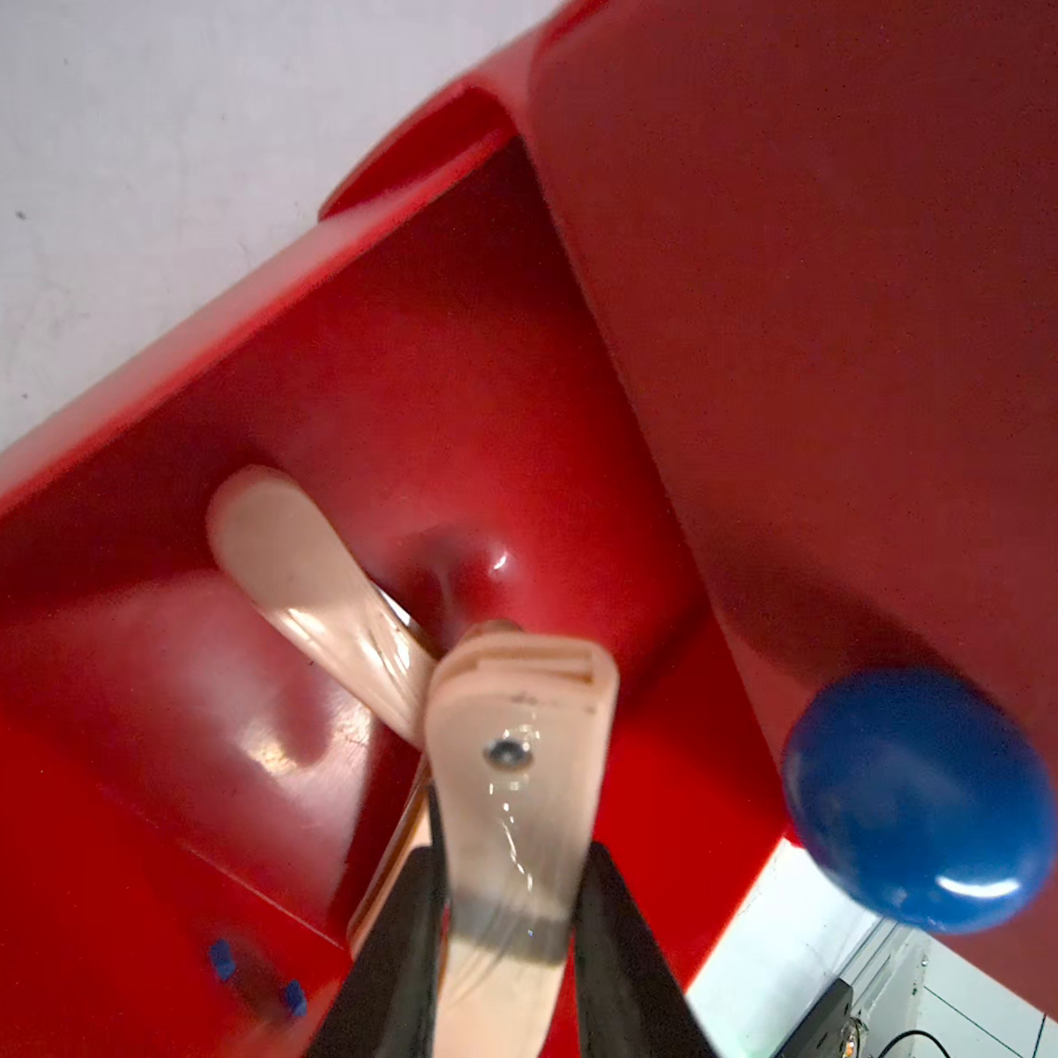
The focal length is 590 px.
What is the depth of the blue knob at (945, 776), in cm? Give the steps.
Real size ≈ 3.1 cm
Edge pixels: (837, 885), (1006, 716)
Size in pixels = √((1006 - 837)² + (885 - 716)²) = 239 px
Depth = focal length · real size / size in pixels = 590 · 3.1 / 239 = 7.7 cm
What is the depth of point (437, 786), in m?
0.075
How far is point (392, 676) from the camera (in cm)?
13.4
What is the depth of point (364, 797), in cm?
16.5
